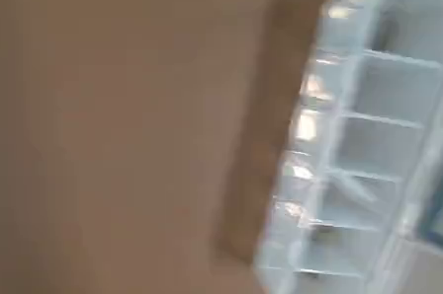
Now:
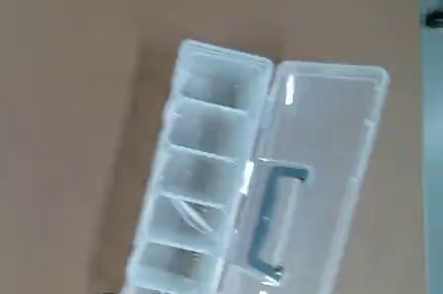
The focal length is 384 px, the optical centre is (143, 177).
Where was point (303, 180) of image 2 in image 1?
out of view
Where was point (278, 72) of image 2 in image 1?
out of view
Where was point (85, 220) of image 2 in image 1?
[207, 192]
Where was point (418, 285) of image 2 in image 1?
out of view
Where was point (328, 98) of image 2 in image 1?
out of view
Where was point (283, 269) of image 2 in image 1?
out of view
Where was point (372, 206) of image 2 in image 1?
out of view
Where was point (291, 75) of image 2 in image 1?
out of view
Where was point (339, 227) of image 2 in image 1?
out of view
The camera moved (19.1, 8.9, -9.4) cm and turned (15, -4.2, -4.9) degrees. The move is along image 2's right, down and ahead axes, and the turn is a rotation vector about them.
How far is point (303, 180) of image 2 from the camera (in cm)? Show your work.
Match in image 1: out of view, so can't triangulate
Depth ≈ 42.7 cm
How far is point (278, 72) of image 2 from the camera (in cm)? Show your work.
Match in image 1: out of view, so can't triangulate
Depth ≈ 43.9 cm
